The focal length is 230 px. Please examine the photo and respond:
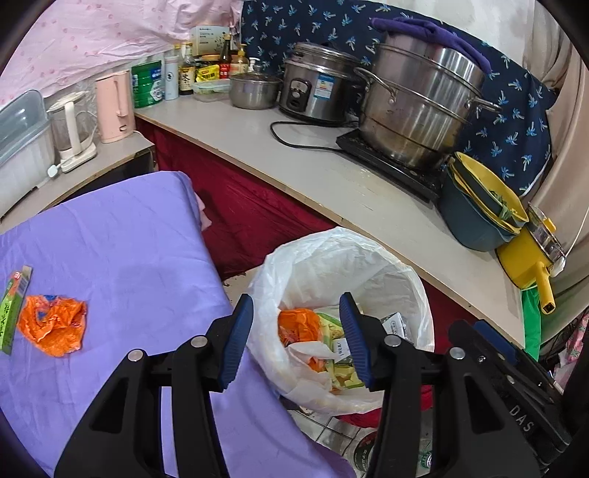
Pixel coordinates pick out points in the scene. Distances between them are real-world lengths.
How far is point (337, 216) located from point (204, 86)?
2.264 ft

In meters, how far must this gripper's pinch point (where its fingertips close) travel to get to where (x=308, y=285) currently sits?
0.268

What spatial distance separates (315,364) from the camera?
0.303m

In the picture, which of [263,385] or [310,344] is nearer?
[263,385]

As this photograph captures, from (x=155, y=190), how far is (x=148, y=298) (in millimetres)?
233

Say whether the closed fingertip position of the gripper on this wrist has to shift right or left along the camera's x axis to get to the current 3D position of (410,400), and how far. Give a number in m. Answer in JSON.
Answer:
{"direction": "right", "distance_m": 0.033}

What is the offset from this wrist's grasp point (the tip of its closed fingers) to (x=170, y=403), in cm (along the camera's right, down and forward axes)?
(-13.4, 14.1, 3.6)

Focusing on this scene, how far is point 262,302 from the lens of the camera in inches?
9.36

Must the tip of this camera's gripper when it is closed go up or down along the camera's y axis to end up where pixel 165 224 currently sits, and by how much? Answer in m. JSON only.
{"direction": "up", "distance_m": 0.058}

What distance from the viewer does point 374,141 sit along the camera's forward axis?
18.86 inches

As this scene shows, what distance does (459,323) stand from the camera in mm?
120

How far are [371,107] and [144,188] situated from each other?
517 mm

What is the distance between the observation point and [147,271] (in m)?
0.266

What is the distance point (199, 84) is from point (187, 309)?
80.9 centimetres

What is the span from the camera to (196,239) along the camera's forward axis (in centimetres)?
32.7

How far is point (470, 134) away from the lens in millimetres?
567

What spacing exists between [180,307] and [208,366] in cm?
21.8

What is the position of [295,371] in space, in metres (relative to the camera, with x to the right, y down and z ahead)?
(-0.001, 0.138, 0.208)

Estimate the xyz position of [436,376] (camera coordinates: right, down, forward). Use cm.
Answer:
(5.2, 5.1, 6.0)

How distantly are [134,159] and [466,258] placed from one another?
87.9 centimetres

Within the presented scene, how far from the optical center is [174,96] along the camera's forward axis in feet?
2.264

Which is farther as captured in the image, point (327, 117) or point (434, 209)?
point (327, 117)

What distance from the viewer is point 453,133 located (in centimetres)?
38.5

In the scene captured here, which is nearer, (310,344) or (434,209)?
(310,344)

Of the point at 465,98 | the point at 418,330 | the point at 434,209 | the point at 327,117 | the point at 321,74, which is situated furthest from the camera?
the point at 327,117

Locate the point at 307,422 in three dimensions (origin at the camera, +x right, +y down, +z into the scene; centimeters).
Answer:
(5.0, 75.3, 70.4)

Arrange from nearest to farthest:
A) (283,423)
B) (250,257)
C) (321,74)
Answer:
(283,423), (321,74), (250,257)
